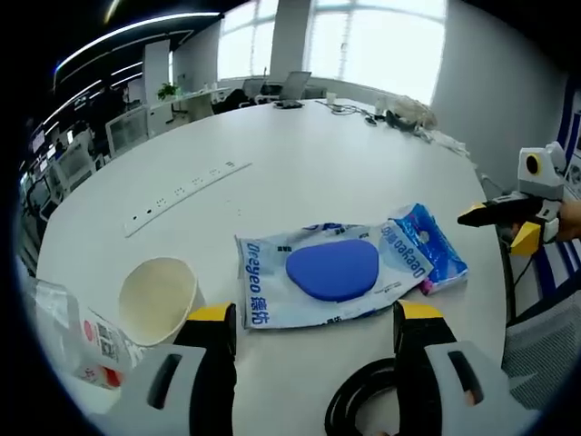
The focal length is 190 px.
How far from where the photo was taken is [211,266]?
20.1 cm

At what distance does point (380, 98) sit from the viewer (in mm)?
1003

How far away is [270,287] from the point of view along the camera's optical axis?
0.185 m

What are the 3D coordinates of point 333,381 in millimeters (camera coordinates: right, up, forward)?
(21, -140, 127)

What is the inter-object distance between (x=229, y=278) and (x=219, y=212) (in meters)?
0.118

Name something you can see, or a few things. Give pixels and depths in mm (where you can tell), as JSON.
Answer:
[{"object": "black cable coil", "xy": [363, 413]}, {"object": "round white table", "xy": [300, 173], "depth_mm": 369}, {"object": "paper cup", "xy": [159, 290], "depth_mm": 112}, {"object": "power strip", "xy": [189, 185], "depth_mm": 311}]

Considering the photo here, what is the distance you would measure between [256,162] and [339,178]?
0.181 meters

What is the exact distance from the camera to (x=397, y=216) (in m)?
0.284

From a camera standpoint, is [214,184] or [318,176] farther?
[318,176]

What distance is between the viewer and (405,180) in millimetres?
407

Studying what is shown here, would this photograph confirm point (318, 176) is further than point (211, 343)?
Yes

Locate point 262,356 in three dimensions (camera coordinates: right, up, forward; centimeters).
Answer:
(-4.3, -11.9, 14.0)

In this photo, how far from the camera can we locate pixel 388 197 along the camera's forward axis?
13.40 inches

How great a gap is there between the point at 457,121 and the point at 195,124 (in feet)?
7.444

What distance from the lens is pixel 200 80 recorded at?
3.142 meters

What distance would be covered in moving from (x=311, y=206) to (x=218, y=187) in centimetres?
17.3

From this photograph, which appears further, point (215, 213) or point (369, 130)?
point (369, 130)

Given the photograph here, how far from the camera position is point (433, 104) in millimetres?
1426
